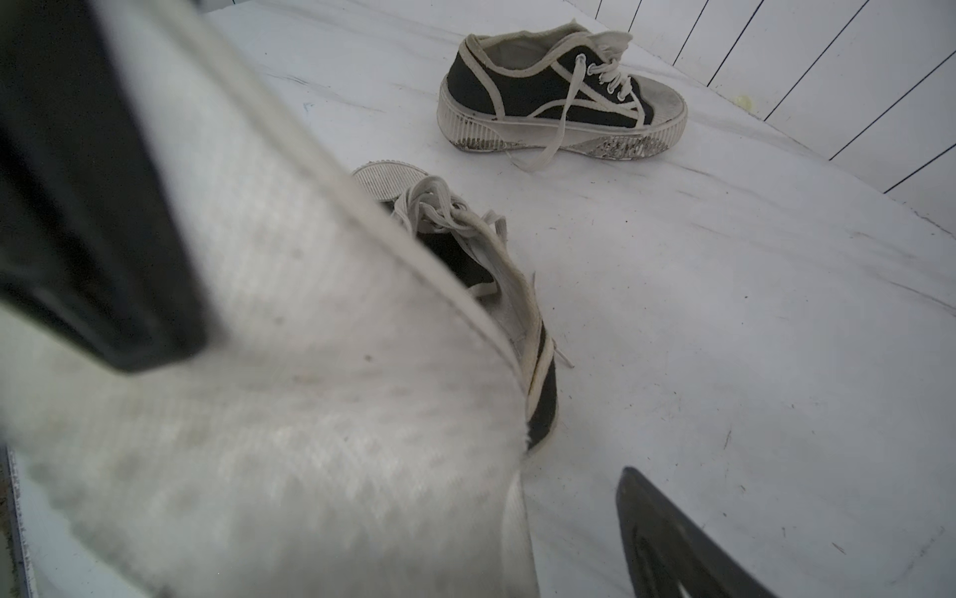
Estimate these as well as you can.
Q1. Could you work out how far sideways the hand needs to shift to line up with the shoe seen at (533, 90)? Reply in plain English.
A1. The left/right gap between the gripper fingers and the shoe seen at (533, 90) measures 2in right.

Q2. In the direction the gripper is pointing, how far off is the shoe seen at (533, 90)? Reply in plain English.
A2. The along-axis distance from the fingertips to the shoe seen at (533, 90) works out to 11in.

Q3. In the gripper's frame of reference, is the shoe seen at (533, 90) up or down from the jaws' axis, and how much? Reply in plain English.
A3. The TCP, moving up or down in the tool frame to center on the shoe seen at (533, 90), needs to go 4in up.

